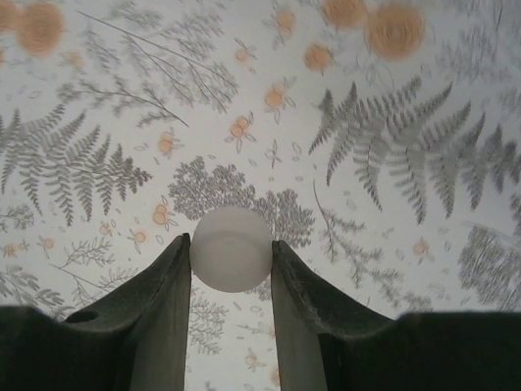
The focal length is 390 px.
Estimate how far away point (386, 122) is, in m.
0.28
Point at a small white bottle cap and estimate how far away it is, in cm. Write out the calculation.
Location: (231, 249)
Edge pixels: (231, 206), (231, 292)
Span in pixels = 292 - 206 = 86 px
Actual span: about 3.2 cm
Distance from the camera = focal length * actual span / span in pixels = 390 * 3.2 / 86 = 14.5 cm
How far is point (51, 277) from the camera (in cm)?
34.7
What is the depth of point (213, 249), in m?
0.14
